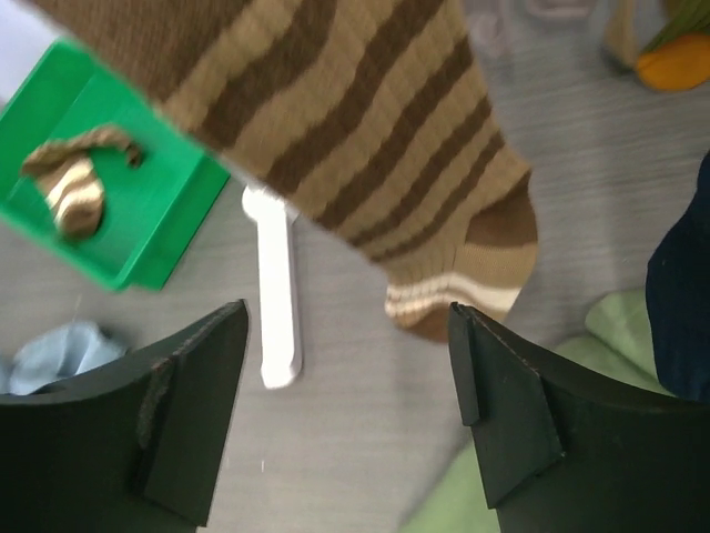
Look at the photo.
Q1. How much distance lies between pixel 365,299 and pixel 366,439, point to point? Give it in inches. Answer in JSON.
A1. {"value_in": 4.6}

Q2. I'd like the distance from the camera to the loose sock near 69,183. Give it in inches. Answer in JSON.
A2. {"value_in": 22.0}

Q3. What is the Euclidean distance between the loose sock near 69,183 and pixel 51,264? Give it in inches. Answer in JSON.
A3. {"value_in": 4.3}

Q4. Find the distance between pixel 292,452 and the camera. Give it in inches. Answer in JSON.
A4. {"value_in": 14.2}

